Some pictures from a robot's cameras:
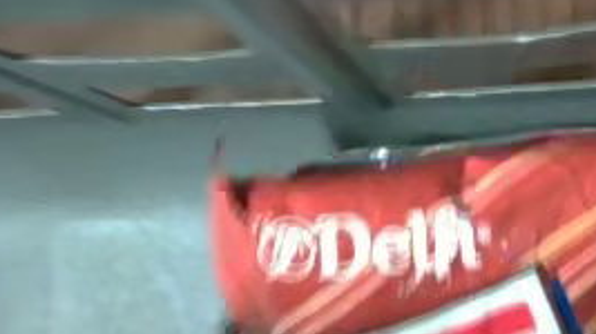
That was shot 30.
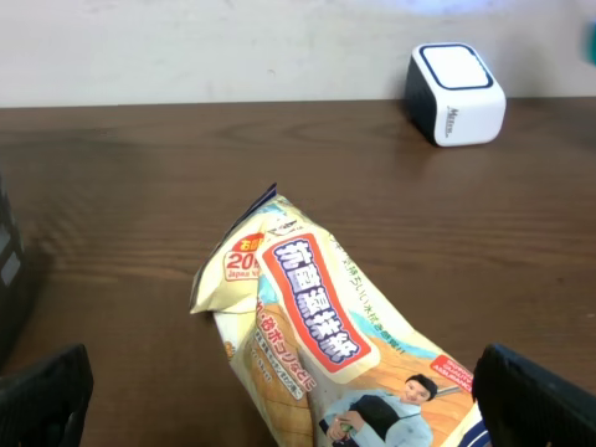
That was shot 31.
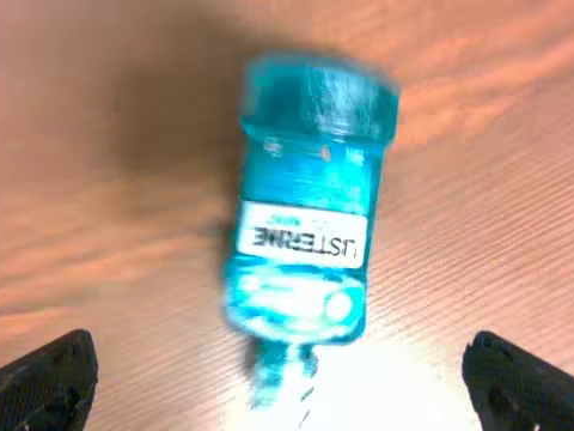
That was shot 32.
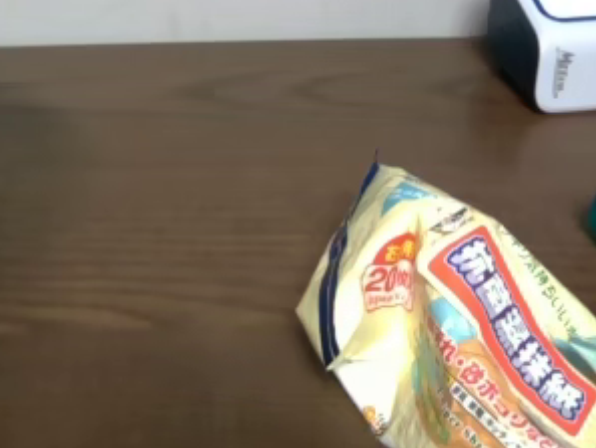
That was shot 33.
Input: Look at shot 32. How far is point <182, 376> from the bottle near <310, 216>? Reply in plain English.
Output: The segment joining point <182, 376> and the bottle near <310, 216> has a length of 11.6 cm.
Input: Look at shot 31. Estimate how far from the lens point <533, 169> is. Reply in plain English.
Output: The camera is separated from point <533, 169> by 45.3 cm.
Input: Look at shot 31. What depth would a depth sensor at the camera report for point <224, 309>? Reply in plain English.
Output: The depth at point <224, 309> is 26.3 cm.
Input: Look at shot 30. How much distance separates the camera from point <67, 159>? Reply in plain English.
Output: Seen from the camera, point <67, 159> lies at a depth of 13.8 cm.
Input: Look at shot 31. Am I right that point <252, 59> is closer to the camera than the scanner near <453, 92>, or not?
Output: no
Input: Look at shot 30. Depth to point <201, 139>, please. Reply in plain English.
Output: Relative to the camera, point <201, 139> sits at a depth of 13.1 cm.
